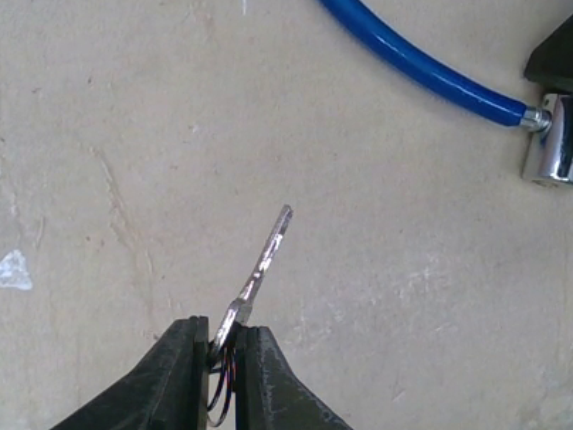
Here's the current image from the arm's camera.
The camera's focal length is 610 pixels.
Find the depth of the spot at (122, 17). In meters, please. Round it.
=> 0.25
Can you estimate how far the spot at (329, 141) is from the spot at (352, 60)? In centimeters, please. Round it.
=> 4
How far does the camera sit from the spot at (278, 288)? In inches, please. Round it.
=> 11
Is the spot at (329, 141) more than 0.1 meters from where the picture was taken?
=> Yes
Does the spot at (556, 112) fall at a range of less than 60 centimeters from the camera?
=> Yes
